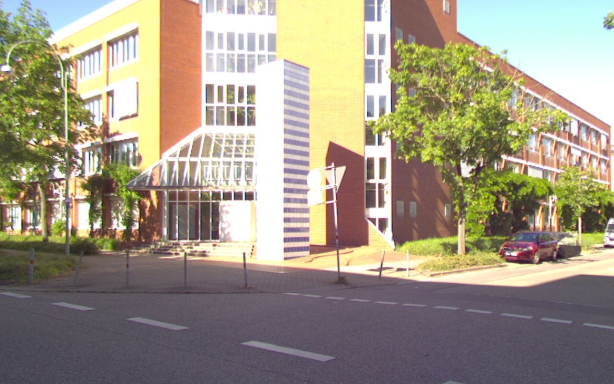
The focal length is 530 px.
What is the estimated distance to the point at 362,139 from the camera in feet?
93.2

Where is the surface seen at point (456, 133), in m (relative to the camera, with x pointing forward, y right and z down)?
(18.37, 5.30, -2.02)

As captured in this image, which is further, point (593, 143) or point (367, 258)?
point (593, 143)

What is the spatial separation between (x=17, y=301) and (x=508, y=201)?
39439 millimetres

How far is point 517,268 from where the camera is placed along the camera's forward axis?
22.4 m

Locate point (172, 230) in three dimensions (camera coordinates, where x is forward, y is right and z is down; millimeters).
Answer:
(32102, -8019, 2235)

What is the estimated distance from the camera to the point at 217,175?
34493mm

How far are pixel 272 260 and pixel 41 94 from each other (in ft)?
45.9

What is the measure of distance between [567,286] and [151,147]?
25.1m

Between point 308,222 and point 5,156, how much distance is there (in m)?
12.3

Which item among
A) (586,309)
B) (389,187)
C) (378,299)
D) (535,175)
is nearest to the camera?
(586,309)

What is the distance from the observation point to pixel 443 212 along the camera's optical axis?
1400 inches

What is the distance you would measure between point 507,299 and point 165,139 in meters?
25.0

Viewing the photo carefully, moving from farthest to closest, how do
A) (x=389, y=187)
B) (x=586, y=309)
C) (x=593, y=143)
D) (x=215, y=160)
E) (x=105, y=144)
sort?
(x=593, y=143) > (x=105, y=144) > (x=215, y=160) > (x=389, y=187) > (x=586, y=309)

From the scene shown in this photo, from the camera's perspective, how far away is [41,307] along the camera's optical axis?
10791mm

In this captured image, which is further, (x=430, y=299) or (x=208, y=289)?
(x=208, y=289)

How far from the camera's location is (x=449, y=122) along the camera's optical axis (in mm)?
18465

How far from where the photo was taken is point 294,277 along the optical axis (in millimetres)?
16953

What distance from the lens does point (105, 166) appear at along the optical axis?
3381 cm

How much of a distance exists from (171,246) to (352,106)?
41.4 feet

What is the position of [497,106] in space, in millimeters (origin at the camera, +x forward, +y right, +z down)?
(18051, 6668, -2921)

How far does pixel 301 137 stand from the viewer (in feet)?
77.5

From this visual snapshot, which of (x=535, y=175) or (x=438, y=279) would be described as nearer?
(x=438, y=279)
